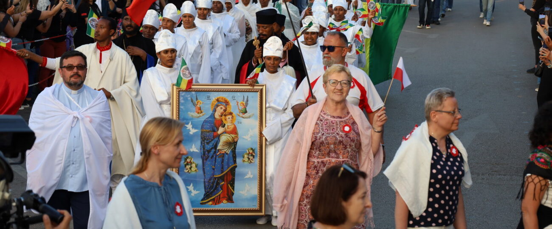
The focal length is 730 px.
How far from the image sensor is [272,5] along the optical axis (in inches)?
564

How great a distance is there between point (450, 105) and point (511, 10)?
65.6 feet

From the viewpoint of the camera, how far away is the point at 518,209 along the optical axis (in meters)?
8.05

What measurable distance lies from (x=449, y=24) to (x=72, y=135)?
55.4 ft

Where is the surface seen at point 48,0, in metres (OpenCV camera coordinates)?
(-3.82, -1.91, 12.17)

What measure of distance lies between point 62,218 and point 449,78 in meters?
12.3

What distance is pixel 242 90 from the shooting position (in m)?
7.32

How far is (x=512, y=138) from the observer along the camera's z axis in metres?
10.9

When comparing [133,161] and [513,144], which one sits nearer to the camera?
[133,161]

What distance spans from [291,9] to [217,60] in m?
3.34

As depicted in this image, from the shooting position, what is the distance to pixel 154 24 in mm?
10180

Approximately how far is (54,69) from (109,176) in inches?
61.4

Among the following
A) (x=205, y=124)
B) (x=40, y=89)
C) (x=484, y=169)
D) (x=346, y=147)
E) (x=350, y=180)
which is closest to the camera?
(x=350, y=180)

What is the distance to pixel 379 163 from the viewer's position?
6051mm

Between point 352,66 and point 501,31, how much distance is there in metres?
14.8

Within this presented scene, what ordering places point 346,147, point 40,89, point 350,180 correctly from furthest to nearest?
1. point 40,89
2. point 346,147
3. point 350,180

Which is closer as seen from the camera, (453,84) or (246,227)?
(246,227)

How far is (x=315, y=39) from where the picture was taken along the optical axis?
10203 millimetres

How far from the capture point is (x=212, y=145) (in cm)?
735

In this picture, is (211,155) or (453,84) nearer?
(211,155)

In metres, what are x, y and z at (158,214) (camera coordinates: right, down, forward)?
(-0.65, 0.56, 4.04)

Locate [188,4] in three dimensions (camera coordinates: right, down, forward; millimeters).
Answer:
(-1296, -1635, 10742)

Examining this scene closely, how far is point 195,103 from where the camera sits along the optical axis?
730 cm
